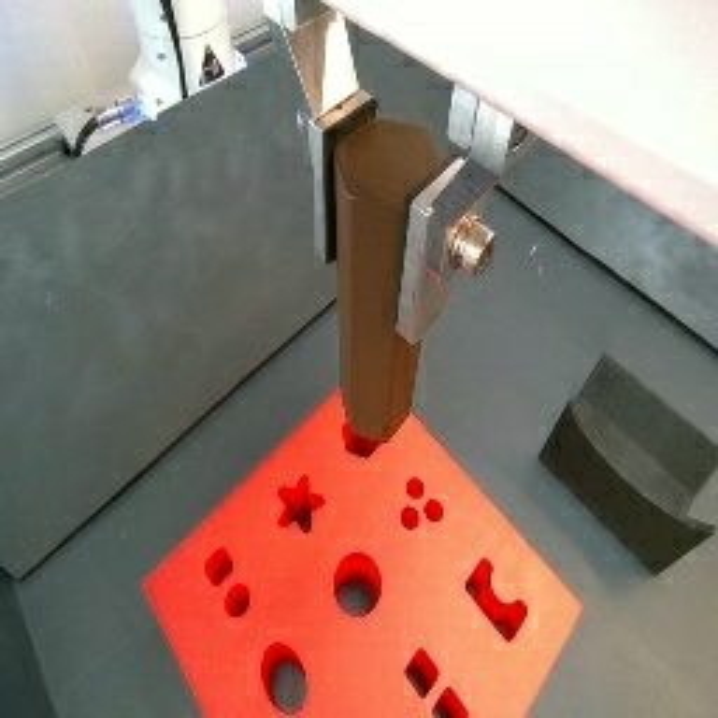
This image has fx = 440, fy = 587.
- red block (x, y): (366, 528)
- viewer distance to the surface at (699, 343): 19 inches
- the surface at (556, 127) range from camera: 3 inches
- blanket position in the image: blanket not found
